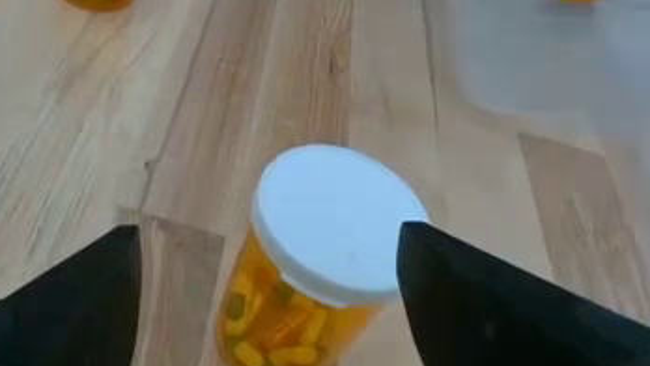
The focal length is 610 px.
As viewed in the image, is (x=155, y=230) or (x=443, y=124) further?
(x=443, y=124)

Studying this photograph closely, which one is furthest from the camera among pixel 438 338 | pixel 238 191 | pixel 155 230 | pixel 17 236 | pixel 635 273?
pixel 635 273

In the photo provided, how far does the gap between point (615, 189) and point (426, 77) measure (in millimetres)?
105

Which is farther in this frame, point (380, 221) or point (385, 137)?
point (385, 137)

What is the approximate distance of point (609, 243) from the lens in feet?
0.965

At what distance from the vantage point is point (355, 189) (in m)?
0.165

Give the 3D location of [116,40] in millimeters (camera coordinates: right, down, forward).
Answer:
(-99, -68, 274)

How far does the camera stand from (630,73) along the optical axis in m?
0.412

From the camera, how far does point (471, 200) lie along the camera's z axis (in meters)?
0.282

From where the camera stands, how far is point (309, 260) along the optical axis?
145mm

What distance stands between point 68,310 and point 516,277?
0.059 metres

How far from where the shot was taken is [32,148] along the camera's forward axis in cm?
21.8

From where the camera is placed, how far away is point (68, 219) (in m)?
0.204

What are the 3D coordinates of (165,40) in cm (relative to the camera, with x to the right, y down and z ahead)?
(-7.9, -7.0, 28.6)

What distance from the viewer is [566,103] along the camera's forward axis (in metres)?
0.363

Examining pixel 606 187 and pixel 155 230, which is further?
pixel 606 187

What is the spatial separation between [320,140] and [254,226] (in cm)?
12.8

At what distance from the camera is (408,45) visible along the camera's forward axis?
1.156 feet

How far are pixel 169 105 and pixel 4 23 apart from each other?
0.088 meters

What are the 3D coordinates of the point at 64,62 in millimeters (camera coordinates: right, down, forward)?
(-116, -54, 253)

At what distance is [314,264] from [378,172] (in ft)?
0.126

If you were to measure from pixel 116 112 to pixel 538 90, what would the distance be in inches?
9.39

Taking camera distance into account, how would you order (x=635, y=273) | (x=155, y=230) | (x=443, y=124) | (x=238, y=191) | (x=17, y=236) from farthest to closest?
(x=443, y=124) → (x=635, y=273) → (x=238, y=191) → (x=155, y=230) → (x=17, y=236)
